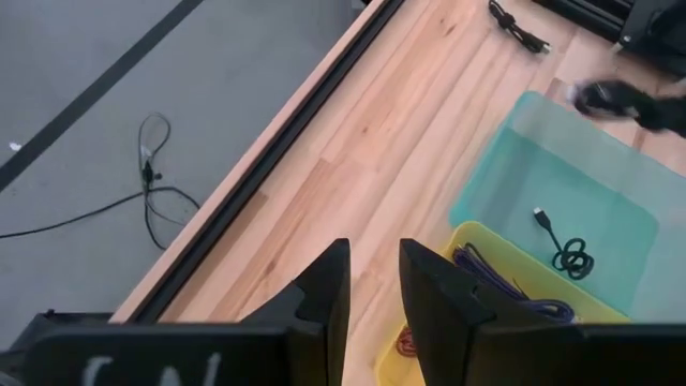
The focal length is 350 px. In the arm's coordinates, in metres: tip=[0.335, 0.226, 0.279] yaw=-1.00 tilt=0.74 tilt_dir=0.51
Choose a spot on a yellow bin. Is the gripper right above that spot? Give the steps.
Yellow bin: pixel (518, 267)
Where the gripper would land: (342, 314)
Offset right in the picture: about 0.184 m
Offset up in the picture: about 0.046 m
Picture right, in the arm's axes = (cos(yaw), sin(yaw)) = (cos(-1.00), sin(-1.00)) = (0.540, -0.841)
Picture up, in the arm's axes = (-sin(yaw), cos(yaw)) = (0.841, 0.540)
Move = offset right * picture right + offset up * picture up = 0.184 * (0.540, -0.841) + 0.046 * (0.841, 0.540) = (0.138, -0.130) m
New position = tip + move = (0.335, 0.226) + (0.138, -0.130) = (0.473, 0.096) m
Distance to move = sqrt(0.138^2 + (-0.130)^2) = 0.190 m
Lined up (within 0.02 m)? 0.190 >= 0.02, so no
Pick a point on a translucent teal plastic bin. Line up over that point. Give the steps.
Translucent teal plastic bin: pixel (555, 166)
Where the gripper would land: (342, 314)
Offset right in the picture: about 0.281 m
Offset up in the picture: about 0.186 m
Picture right, in the arm's axes = (cos(yaw), sin(yaw)) = (cos(-1.00), sin(-1.00)) = (0.540, -0.841)
Picture up, in the arm's axes = (-sin(yaw), cos(yaw)) = (0.841, 0.540)
Move = offset right * picture right + offset up * picture up = 0.281 * (0.540, -0.841) + 0.186 * (0.841, 0.540) = (0.308, -0.136) m
New position = tip + move = (0.335, 0.226) + (0.308, -0.136) = (0.643, 0.090) m
Distance to move = sqrt(0.308^2 + (-0.136)^2) = 0.337 m
Lined up before the move (within 0.02 m)? 0.337 >= 0.02, so no
